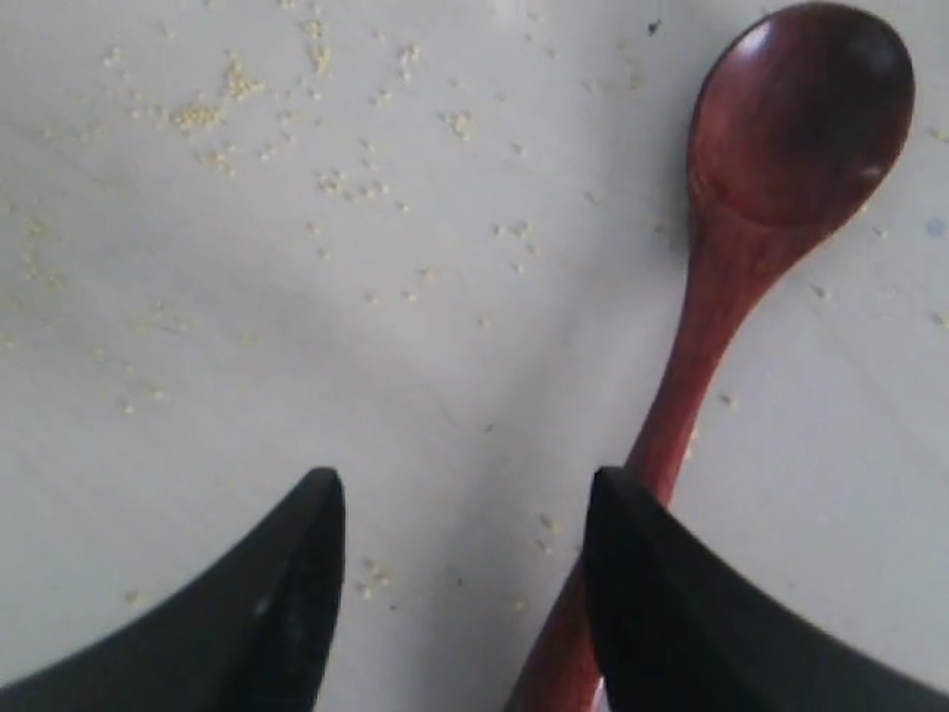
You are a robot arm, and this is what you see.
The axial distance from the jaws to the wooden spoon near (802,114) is 0.05 meters.
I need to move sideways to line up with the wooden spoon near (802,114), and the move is 0.07 meters right.
